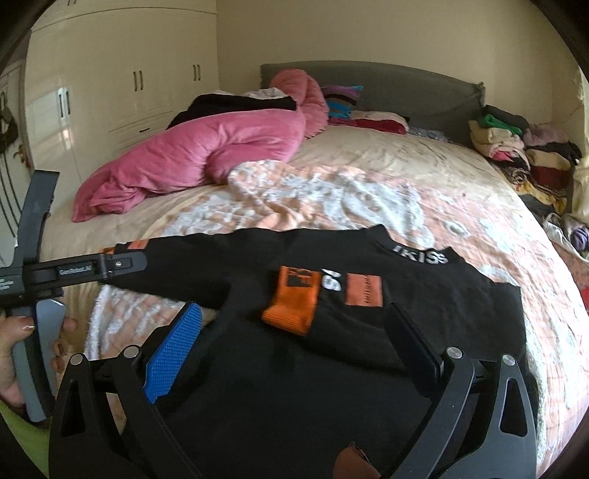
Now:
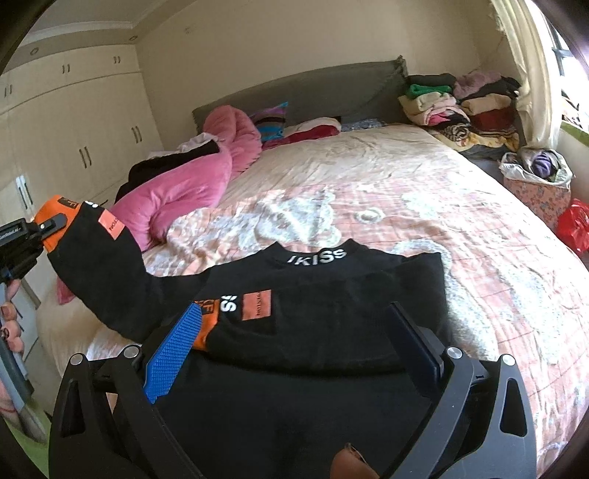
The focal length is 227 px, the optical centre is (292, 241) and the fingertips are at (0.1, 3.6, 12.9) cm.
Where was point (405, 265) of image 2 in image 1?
[495, 289]
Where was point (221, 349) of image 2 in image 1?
[328, 337]
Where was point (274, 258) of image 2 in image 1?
[378, 242]
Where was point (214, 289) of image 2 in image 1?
[304, 256]
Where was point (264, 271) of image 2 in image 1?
[366, 252]
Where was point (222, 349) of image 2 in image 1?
[329, 337]
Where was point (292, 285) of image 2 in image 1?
[400, 277]
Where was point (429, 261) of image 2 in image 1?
[513, 292]
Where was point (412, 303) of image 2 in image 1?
[501, 326]
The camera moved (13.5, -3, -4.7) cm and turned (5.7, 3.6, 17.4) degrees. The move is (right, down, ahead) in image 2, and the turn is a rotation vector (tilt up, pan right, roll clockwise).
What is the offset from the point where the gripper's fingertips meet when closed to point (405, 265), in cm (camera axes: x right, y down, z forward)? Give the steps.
In image 1: (495, 289)
Lens distortion: too large to triangulate
Estimated depth ≈ 28.4 cm
Right of the camera ≈ 15.6 cm
Down from the camera ≈ 3.2 cm
Offset = (right, down, depth) - fingertips = (15.6, 3.2, 28.4) - (0.1, 3.6, 12.9) = (15.5, -0.4, 15.5) cm
Between the fingers? no
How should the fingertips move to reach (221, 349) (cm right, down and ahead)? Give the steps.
In image 1: (328, 337)
Lens distortion: too large to triangulate
Estimated depth ≈ 23.7 cm
Right of the camera ≈ -8.3 cm
Down from the camera ≈ 12.6 cm
Offset = (right, down, depth) - fingertips = (-8.3, 12.6, 23.7) - (0.1, 3.6, 12.9) = (-8.4, 9.0, 10.8) cm
Between the fingers? no
